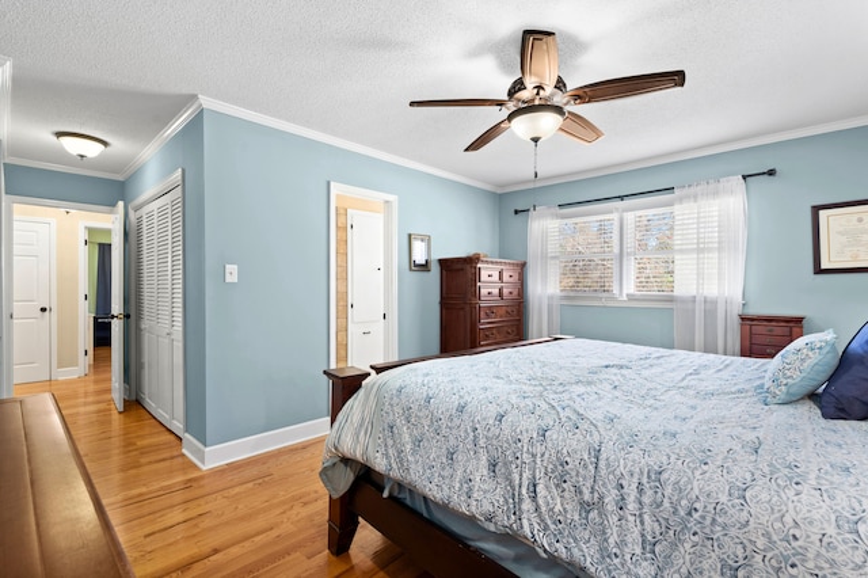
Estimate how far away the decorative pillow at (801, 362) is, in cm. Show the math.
Endpoints: (763, 395), (837, 346)
Physical size ≈ 30.6 cm
Apparent size = √((837 - 763)² + (395 - 346)²) = 89 px
Focal length ≈ 420 px
Depth = focal length × physical size / apparent size = 420 × 30.6 / 89 = 144.4 cm
